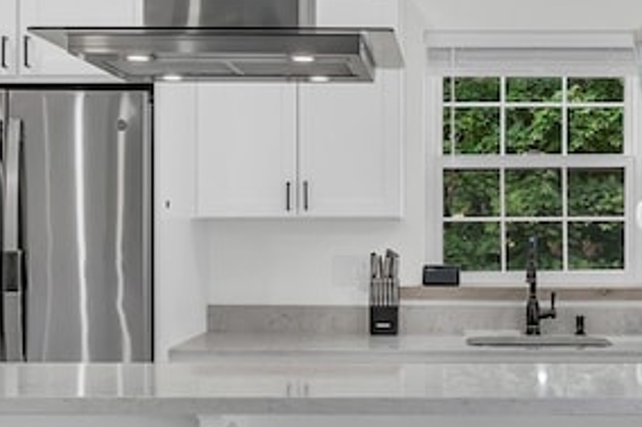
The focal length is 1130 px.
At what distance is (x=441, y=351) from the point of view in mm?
4060

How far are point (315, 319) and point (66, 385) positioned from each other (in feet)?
8.32

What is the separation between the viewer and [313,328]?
186 inches

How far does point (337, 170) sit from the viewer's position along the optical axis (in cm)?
434

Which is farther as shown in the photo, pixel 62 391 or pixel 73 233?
pixel 73 233

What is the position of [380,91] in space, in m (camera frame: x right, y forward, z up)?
(0.23, 4.31, 0.47)

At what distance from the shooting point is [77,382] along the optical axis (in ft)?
7.38

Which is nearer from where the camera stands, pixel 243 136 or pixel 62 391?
pixel 62 391

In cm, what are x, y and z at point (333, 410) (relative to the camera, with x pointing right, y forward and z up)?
(2, 202, -35)

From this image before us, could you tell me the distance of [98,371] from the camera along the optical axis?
2430 millimetres

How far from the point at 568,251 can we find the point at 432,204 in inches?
24.4

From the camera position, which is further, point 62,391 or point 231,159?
point 231,159

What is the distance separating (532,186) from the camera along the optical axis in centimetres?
482

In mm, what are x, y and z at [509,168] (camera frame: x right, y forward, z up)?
(815, 4820, 196)

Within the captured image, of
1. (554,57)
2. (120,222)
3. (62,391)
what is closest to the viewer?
(62,391)

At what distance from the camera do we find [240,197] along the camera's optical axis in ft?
14.3

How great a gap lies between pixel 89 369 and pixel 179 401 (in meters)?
0.49

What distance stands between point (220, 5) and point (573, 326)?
8.23ft

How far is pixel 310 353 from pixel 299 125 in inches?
34.3

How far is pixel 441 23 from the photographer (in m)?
4.64

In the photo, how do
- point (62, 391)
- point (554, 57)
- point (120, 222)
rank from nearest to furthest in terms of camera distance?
point (62, 391) < point (120, 222) < point (554, 57)

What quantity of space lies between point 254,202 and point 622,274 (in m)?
1.62

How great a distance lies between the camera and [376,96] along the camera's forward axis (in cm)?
431
